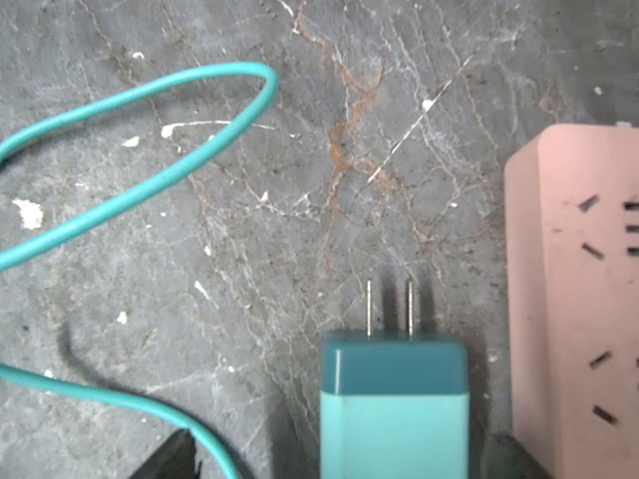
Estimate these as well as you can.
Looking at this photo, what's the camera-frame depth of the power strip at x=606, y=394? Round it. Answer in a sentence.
The depth is 11 cm.
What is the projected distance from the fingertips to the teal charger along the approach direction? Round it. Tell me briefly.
1 cm.
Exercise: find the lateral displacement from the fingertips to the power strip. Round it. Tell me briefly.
7 cm to the right, approximately.
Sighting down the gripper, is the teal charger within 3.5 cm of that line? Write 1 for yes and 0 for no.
1
